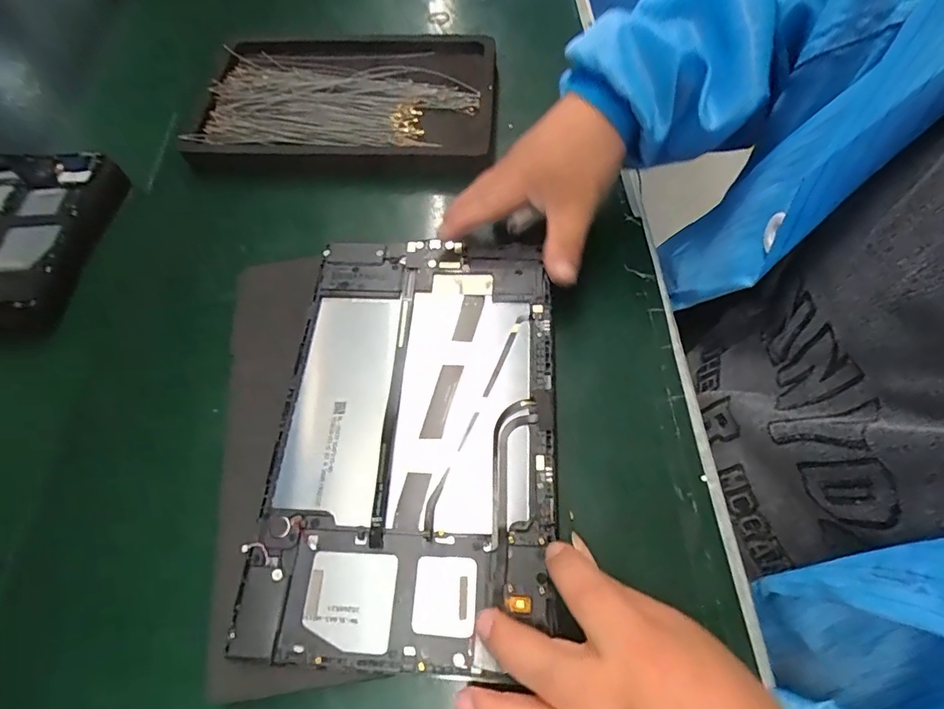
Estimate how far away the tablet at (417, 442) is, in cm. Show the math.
Opposite edges: (393, 242), (393, 675)
Actual size ≈ 23.9 cm
Apparent size = 675 - 242 = 433 px
Focal length ≈ 490 px
Distance = focal length · actual size / apparent size = 490 · 23.9 / 433 = 27.0 cm
